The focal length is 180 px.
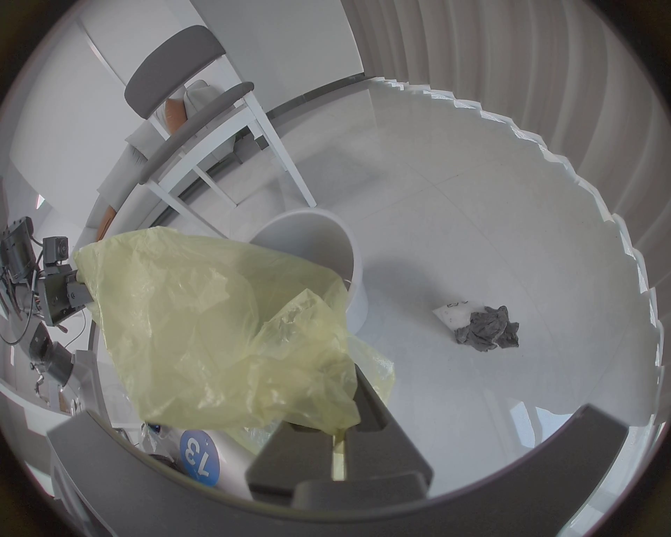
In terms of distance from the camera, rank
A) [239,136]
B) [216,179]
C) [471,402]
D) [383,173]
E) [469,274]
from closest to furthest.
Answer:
[471,402] < [469,274] < [383,173] < [216,179] < [239,136]

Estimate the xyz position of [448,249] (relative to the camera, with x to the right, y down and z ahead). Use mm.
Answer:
(295, -51, 423)

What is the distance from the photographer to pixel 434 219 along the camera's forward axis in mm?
473

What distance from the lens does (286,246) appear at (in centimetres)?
35.8

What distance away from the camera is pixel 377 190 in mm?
586

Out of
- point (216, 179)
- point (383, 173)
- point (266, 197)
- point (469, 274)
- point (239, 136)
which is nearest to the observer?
point (469, 274)

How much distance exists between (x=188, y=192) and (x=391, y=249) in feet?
6.017

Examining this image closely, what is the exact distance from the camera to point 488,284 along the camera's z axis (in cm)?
35.3

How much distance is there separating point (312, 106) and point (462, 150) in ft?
4.572

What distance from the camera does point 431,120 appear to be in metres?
0.700

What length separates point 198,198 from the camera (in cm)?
115.1

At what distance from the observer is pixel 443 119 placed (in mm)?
681

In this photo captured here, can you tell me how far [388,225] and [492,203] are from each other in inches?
13.61

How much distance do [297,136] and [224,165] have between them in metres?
0.746

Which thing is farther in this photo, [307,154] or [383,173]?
[307,154]

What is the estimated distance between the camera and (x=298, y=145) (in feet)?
3.101

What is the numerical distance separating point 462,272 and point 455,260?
0.120ft

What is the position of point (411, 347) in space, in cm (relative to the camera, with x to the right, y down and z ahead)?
(16.7, 17.2, 36.1)

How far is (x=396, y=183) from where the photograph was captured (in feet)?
1.886

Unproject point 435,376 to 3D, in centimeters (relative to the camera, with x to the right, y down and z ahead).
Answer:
(21.2, 22.6, 31.6)

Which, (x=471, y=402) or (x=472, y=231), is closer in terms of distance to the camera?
(x=471, y=402)

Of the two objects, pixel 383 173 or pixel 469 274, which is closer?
pixel 469 274

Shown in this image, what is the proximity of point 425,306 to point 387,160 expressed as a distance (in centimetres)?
57.6
